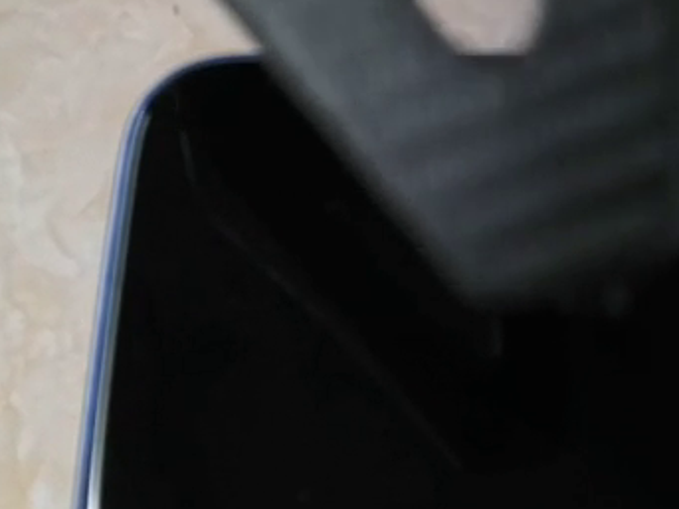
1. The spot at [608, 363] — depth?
The spot at [608, 363] sits about 3.9 inches away.
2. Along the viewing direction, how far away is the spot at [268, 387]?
Depth: 4.0 inches.
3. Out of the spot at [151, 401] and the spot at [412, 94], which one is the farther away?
The spot at [151, 401] is the farther one.
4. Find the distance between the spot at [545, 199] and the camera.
Around 2.5 inches.
